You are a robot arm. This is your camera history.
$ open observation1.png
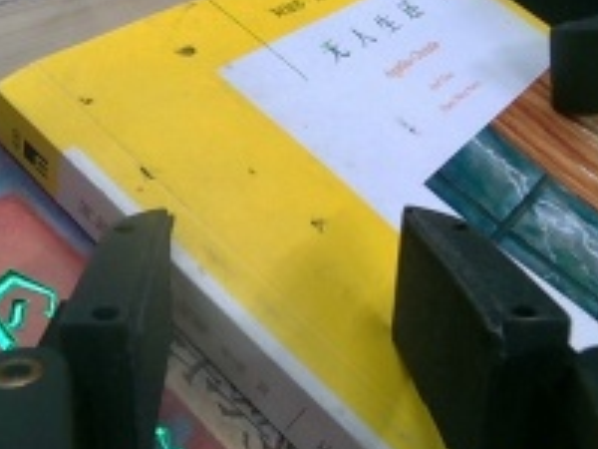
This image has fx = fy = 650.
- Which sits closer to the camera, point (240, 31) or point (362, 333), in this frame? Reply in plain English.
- Point (362, 333) is closer.
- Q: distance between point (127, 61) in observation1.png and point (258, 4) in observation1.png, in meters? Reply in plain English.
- Roughly 0.040 m.
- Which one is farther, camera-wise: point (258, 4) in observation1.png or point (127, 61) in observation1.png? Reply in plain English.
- Point (258, 4) in observation1.png is further.
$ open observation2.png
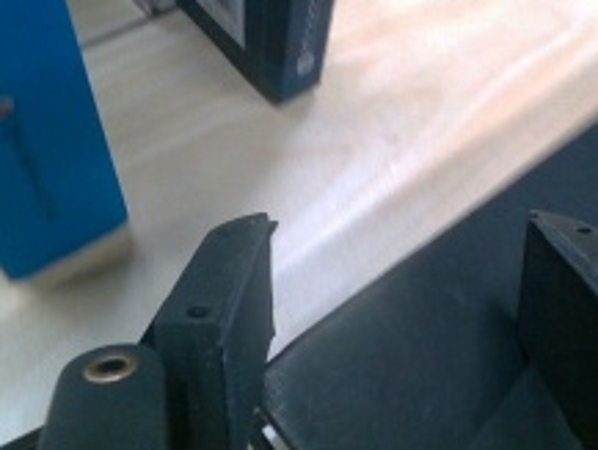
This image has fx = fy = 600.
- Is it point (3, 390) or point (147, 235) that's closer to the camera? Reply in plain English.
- Point (3, 390) is the nearer one.
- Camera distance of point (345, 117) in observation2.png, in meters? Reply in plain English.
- 0.176 m, roughly.
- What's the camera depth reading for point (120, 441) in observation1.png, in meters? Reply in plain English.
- 0.070 m or so.
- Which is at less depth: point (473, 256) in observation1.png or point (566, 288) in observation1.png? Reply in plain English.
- It's point (473, 256) in observation1.png.
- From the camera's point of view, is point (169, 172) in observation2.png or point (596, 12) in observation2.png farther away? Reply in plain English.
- My answer is point (596, 12) in observation2.png.
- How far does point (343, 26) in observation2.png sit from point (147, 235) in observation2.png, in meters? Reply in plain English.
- Around 0.097 m, point to point.
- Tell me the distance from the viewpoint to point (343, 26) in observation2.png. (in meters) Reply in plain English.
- Close to 0.195 m.
